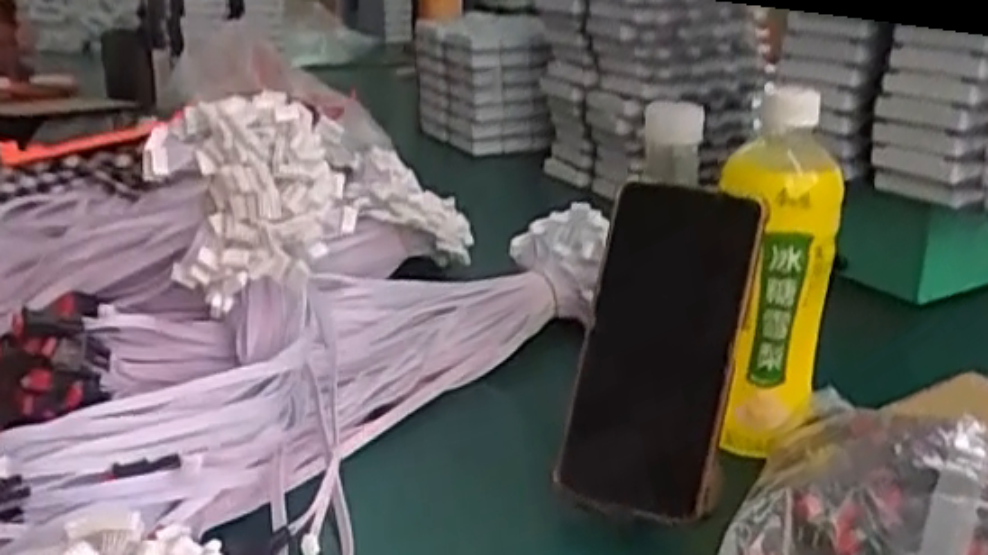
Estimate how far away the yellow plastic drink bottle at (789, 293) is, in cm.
55.6
